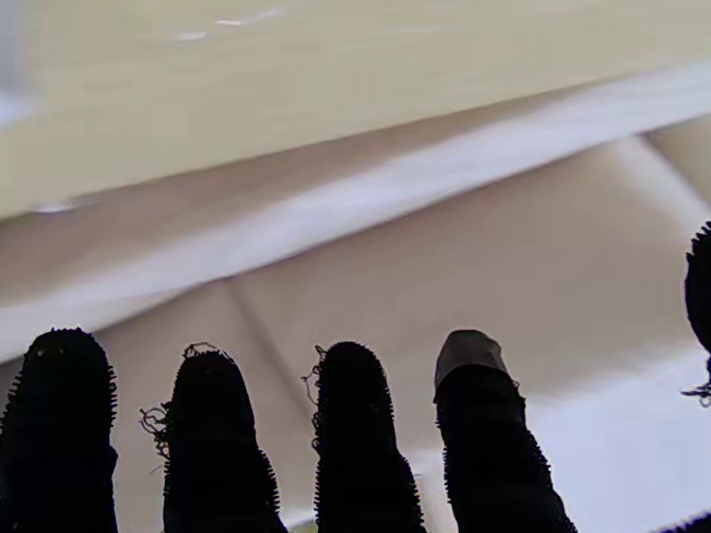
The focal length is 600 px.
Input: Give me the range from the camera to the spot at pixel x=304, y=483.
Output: About 0.500 m
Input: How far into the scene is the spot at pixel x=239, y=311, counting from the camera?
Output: About 0.542 m
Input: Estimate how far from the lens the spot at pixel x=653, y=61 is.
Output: About 0.565 m
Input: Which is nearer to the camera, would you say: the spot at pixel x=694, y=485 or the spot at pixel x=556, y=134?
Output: The spot at pixel x=694, y=485
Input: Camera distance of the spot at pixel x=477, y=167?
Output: About 0.563 m
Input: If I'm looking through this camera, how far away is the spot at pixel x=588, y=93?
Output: About 0.586 m
